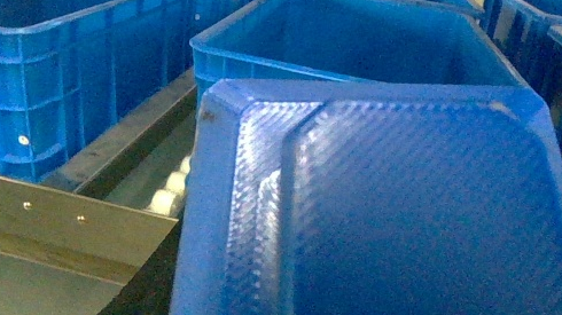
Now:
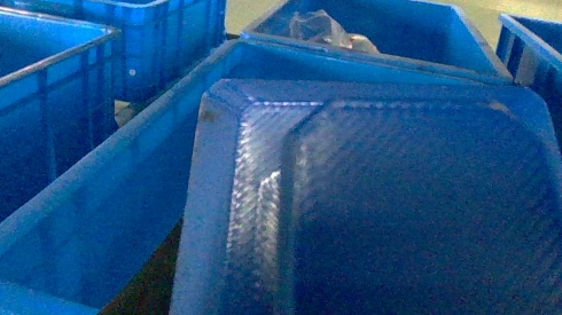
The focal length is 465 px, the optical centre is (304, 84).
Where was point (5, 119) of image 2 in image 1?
[146, 19]
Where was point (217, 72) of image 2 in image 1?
[274, 1]
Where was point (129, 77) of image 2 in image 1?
[195, 20]
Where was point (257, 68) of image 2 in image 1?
[298, 5]
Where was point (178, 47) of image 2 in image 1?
[226, 3]
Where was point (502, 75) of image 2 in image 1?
[478, 10]
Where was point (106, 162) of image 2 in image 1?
[233, 23]
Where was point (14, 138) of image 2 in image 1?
[148, 33]
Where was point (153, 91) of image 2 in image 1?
hidden
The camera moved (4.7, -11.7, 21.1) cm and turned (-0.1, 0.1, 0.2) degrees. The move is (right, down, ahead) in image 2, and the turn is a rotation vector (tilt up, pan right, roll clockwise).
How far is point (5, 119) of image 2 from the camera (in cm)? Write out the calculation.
Same point in image 1: (146, 19)
Lens distortion: small
Corrected for the turn = (146, 19) rotated by (0.1, -0.1, -0.2) degrees = (145, 19)
Disparity in x = 145 - 5 = 140 px
Pixels from centre = 145 - 304 = -159 px
Depth = (focal length · move right - pixels from centre · move ahead) / disparity = (465 · 4.7 - (-159) · 21.1) / 140 = (2185.5 - (-3354.9)) / 140 = 5540.4 / 140 = 39.6 cm
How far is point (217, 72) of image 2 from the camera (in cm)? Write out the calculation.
Same point in image 1: (274, 1)
Lens distortion: small
Corrected for the turn = (274, 1) rotated by (0.1, -0.1, -0.2) degrees = (273, 0)
Disparity in y = 0 - 72 = -72 px
Pixels from centre = 0 - 84 = -84 px
Depth = (focal length · move down - pixels from centre · move ahead) / disparity = (465 · (-11.7) - (-84) · 21.1) / (-72) = (-5440.5 - (-1772.4)) / (-72) = -3668.1 / (-72) = 50.9 cm
